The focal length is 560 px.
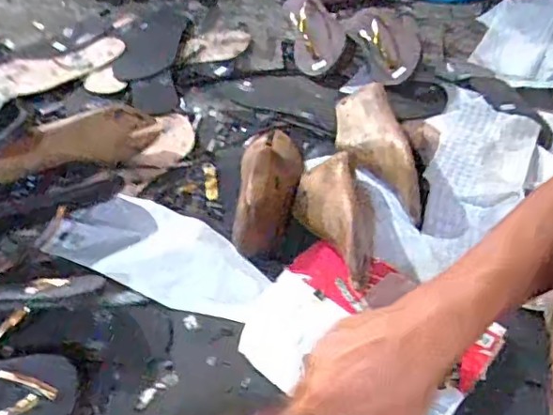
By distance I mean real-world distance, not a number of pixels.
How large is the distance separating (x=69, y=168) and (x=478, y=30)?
856 mm

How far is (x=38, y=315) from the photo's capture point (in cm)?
55.4

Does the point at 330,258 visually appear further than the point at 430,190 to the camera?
No

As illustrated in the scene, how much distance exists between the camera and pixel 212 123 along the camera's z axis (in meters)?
0.860

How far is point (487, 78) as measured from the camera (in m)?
1.001

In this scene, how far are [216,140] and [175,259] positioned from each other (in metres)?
0.244

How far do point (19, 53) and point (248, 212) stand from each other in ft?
1.820

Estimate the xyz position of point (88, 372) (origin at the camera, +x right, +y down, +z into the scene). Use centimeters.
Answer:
(-18.6, 16.3, 55.3)

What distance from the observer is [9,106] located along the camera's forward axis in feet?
2.375

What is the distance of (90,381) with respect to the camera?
1.797 feet

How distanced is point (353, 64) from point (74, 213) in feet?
1.876

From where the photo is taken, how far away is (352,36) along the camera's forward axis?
1.035m

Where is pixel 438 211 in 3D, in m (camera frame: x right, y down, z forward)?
(0.211, 0.005, 0.741)

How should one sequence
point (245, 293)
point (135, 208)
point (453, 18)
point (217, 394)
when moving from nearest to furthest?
point (217, 394) → point (245, 293) → point (135, 208) → point (453, 18)

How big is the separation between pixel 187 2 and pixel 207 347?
2.516ft

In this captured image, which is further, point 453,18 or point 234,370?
point 453,18

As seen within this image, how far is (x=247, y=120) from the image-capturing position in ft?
2.890

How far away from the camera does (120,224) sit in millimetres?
685

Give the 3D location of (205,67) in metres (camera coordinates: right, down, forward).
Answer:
(-0.123, -0.243, 0.959)

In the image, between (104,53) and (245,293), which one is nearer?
(245,293)

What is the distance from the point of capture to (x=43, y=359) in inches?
21.25

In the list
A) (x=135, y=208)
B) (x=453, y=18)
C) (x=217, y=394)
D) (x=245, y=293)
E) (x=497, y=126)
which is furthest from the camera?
(x=453, y=18)

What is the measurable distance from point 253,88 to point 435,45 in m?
0.394
